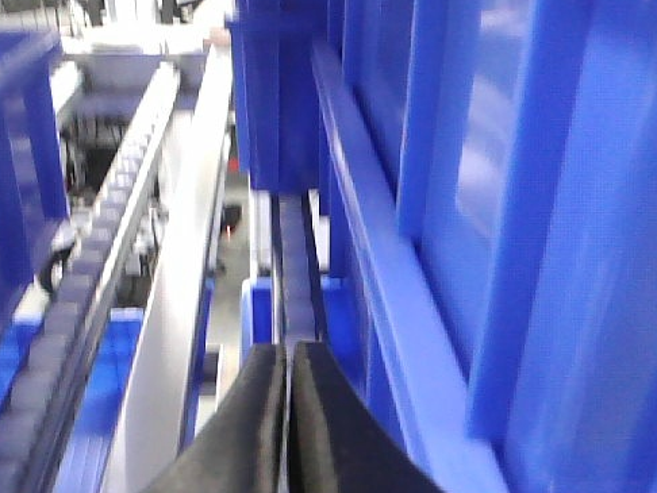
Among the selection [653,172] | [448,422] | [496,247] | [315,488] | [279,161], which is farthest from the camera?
[279,161]

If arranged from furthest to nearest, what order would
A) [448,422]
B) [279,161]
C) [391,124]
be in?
[279,161] > [391,124] > [448,422]

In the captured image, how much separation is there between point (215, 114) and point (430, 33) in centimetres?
60.4

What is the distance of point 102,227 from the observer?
59.6 centimetres

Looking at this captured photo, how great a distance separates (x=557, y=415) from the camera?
0.148 m

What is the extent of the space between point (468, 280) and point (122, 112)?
0.947 metres

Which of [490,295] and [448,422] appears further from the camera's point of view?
[448,422]

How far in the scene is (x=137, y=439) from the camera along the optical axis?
34.3cm

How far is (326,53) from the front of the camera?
507mm

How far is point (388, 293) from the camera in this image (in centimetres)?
23.2

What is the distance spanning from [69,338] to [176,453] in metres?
0.166

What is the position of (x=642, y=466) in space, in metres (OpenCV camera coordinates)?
(0.067, 0.047, 0.150)

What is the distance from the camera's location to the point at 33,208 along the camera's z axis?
1.626 ft

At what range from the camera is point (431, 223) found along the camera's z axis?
0.245 meters

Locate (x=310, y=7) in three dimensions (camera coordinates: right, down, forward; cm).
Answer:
(-1.5, -19.7, 54.6)

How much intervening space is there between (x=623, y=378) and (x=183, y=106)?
0.967 m

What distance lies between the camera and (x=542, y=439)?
0.154 m

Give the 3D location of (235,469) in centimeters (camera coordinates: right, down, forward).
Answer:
(-1.1, 2.6, 7.7)

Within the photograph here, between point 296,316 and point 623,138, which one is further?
point 296,316

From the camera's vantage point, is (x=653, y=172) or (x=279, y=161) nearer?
(x=653, y=172)

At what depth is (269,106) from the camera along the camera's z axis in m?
0.586
